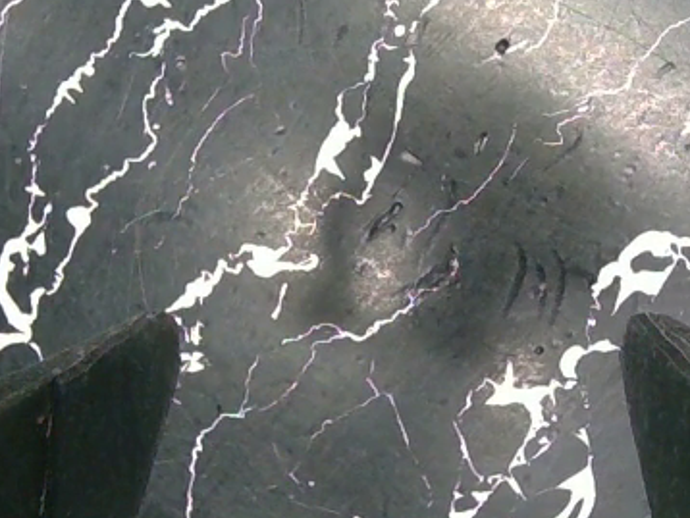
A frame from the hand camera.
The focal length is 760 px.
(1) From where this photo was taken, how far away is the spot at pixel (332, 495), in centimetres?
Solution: 23.7 centimetres
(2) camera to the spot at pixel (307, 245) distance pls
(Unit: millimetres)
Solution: 220 millimetres
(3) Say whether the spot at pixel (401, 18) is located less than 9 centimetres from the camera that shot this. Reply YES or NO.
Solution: NO
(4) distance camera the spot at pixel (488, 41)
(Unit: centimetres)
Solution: 19.8 centimetres
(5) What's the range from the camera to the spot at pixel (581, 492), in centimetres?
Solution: 22.1 centimetres
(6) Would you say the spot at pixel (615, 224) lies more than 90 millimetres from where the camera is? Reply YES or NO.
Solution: YES
